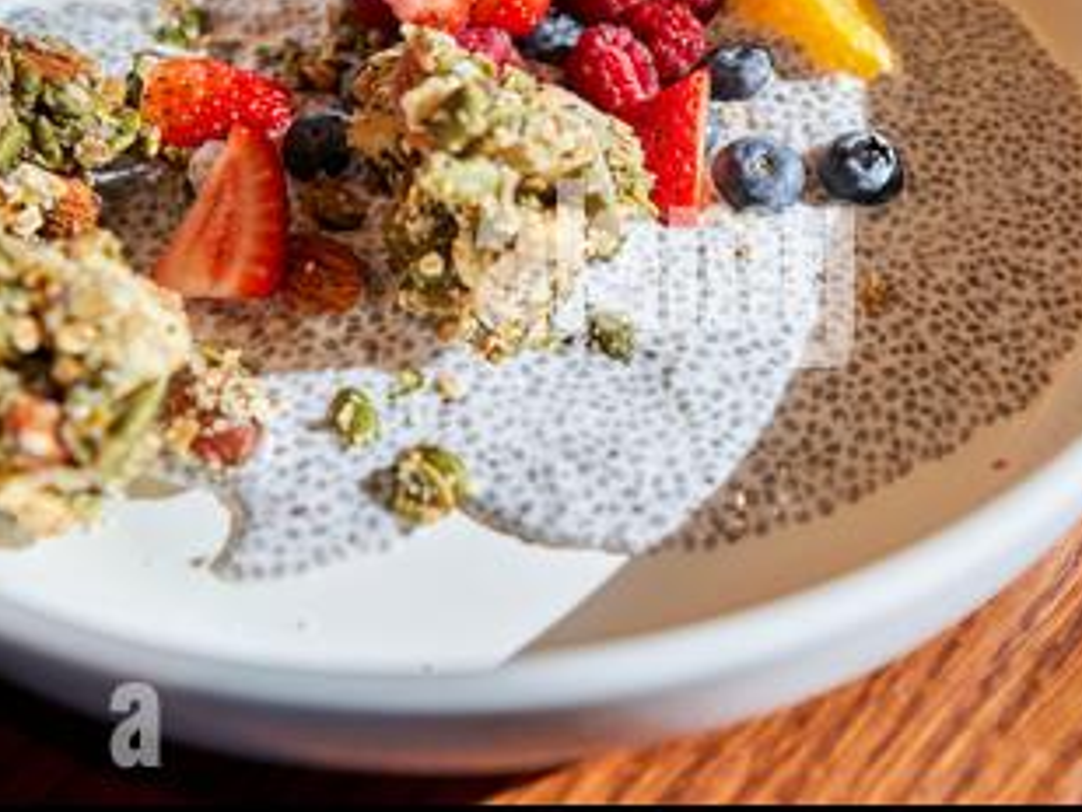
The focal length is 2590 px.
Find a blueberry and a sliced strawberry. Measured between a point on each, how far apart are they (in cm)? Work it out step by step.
Blueberry: pixel (758, 173), depth ≈ 42.2 cm
Sliced strawberry: pixel (232, 229), depth ≈ 40.8 cm
Gap in the image plane ≈ 8.4 cm
Depth gap = 42.2 − 40.8 = 1.4 cm
Straight-line distance = √(gap in the image plane² + depth gap²) = √(8.4² + 1.4²) = 8.5 cm
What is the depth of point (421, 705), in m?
0.333
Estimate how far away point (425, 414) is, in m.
0.395
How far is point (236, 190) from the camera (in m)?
0.410
